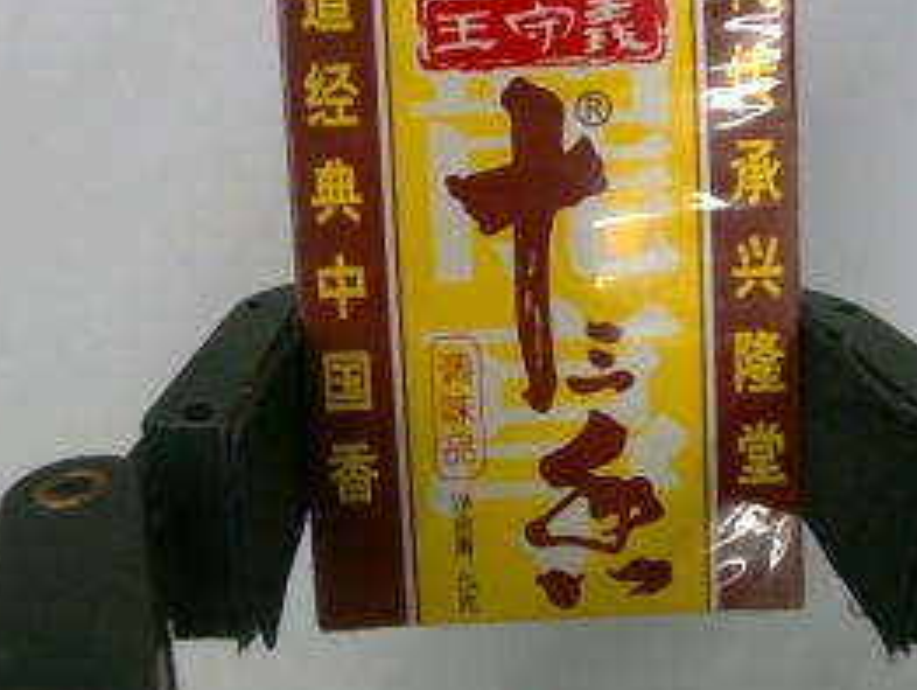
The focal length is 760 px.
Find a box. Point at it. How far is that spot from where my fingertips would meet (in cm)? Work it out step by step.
Where the fingertips would meet: pixel (528, 344), depth ≈ 11.4 cm
Box: pixel (537, 19), depth ≈ 7.6 cm
Forward = object depth - fingertip depth = 7.6 - 11.4 = -3.8 cm
Right of the fingertips ≈ -0.2 cm
Down from the fingertips ≈ -3.5 cm
Total distance = √(forward² + right² + down²) = √((-3.8)² + (-0.2)² + (-3.5)²) = 5.2 cm
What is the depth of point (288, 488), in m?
0.077
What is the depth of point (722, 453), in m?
0.081
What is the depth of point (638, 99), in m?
0.077
